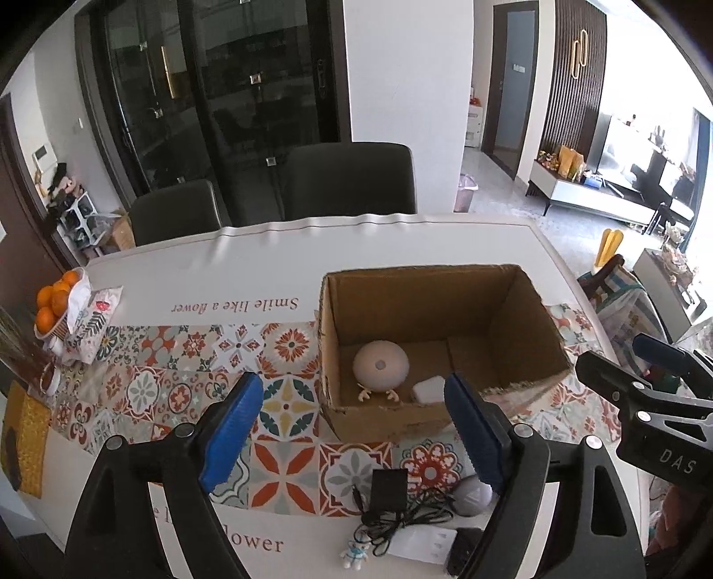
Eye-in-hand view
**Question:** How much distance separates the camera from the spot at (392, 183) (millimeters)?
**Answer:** 718

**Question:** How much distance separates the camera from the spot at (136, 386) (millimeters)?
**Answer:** 358

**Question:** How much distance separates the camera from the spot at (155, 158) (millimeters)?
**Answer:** 1257

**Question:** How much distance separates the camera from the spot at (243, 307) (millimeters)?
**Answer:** 463

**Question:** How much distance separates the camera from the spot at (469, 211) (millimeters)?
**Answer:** 1938

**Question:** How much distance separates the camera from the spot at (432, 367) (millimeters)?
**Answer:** 362

